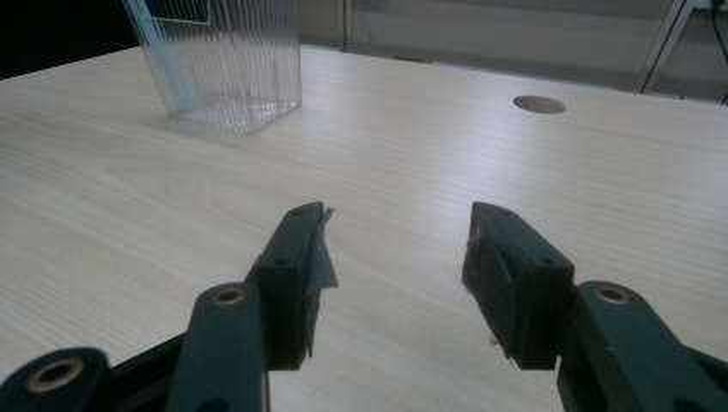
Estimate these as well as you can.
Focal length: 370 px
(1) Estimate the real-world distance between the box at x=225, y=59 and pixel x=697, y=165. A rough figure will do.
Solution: About 36 cm.
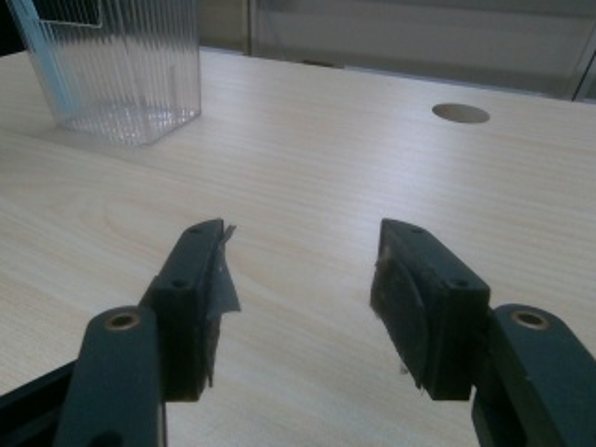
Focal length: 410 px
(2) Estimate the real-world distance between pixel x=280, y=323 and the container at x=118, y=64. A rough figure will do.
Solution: About 21 cm.
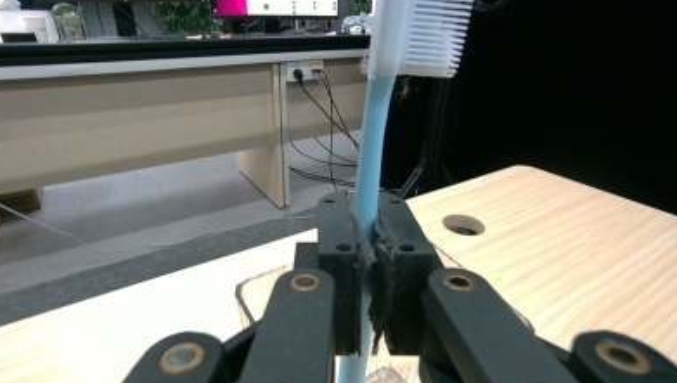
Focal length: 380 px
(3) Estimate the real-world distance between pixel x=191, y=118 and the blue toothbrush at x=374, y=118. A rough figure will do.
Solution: About 142 cm.
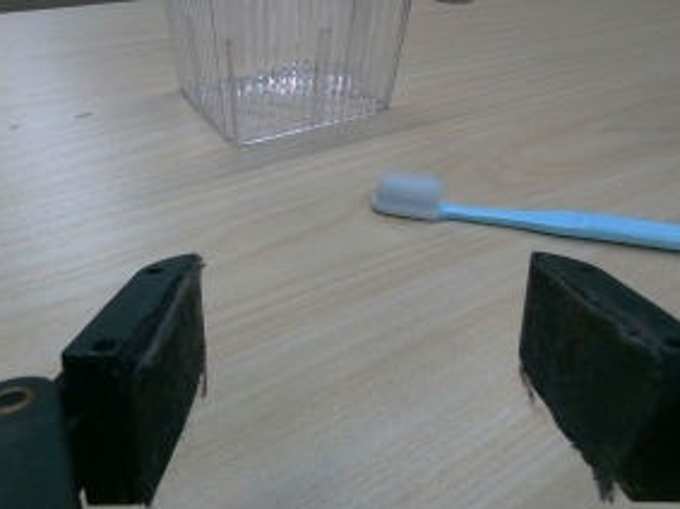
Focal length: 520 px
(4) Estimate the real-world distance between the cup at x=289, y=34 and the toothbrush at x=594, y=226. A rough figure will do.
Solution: About 15 cm.
